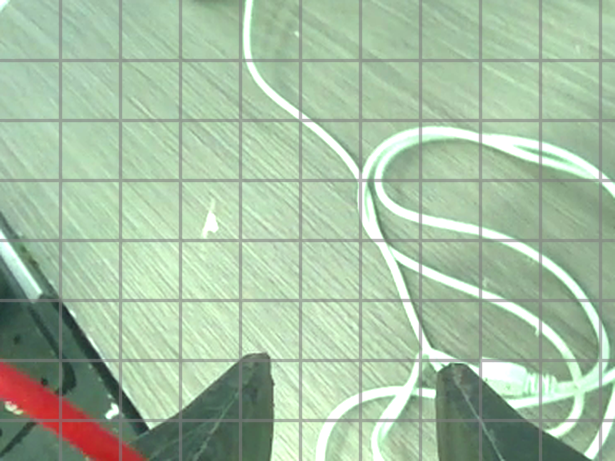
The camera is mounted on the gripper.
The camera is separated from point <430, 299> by 337 millimeters.
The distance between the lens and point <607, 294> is 300 millimeters.
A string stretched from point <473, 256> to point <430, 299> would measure 29 millimeters.
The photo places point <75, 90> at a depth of 525 millimeters.
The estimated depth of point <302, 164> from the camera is 405 millimeters.
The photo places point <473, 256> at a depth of 336 millimeters.
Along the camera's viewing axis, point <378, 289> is 353 millimeters out.
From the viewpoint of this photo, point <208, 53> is 476 millimeters away.
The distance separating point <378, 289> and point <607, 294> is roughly 108 millimeters.
